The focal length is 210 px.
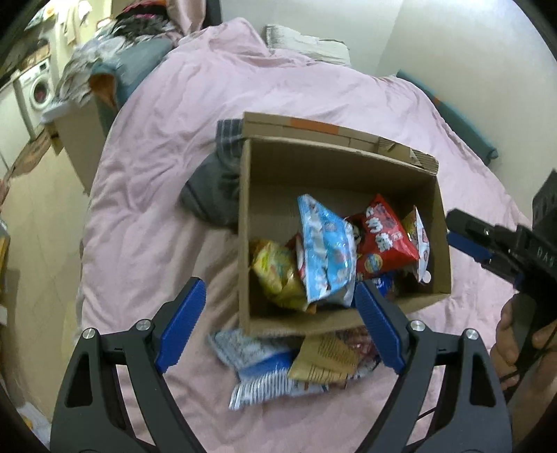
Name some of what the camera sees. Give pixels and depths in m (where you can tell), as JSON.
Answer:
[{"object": "pillow", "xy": [306, 42], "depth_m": 1.054}, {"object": "washing machine", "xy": [36, 91]}, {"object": "pink duvet", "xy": [156, 174], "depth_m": 0.316}, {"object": "grey garment", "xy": [215, 188], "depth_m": 0.293}, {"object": "open cardboard box", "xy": [278, 164], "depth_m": 0.243}]

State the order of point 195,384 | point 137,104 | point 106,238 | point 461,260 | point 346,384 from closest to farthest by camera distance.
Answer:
point 195,384, point 346,384, point 106,238, point 137,104, point 461,260

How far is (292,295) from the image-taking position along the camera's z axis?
8.07 inches

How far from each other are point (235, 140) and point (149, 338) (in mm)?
358

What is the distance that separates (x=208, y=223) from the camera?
29.5 centimetres

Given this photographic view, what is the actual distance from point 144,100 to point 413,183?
1.611 ft

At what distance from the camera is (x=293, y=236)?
0.267 metres

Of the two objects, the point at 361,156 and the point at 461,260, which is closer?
the point at 361,156

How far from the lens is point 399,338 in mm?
63

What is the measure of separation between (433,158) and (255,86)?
0.581 m

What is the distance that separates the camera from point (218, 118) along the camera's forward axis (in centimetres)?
42.3

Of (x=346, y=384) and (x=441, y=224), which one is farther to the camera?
(x=441, y=224)

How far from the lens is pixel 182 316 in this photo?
0.264ft

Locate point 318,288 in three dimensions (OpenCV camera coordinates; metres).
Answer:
(0.034, 0.057, 0.182)

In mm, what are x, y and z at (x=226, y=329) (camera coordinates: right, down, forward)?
(-62, 124, 222)

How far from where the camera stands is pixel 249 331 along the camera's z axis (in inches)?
6.16

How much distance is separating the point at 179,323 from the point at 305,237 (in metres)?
0.158

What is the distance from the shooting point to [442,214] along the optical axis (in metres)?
0.246
